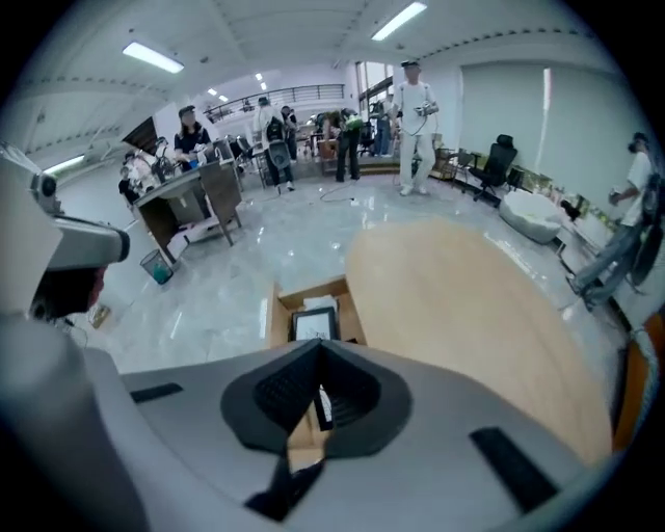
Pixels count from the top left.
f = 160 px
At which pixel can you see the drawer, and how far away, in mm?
(271, 312), 343 millimeters
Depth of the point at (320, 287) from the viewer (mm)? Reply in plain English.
The point at (320, 287) sits 380 millimeters from the camera.
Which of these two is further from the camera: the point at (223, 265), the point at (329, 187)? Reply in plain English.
Comparing how far the point at (223, 265) and the point at (329, 187) are from the camera, the farther is the point at (329, 187).
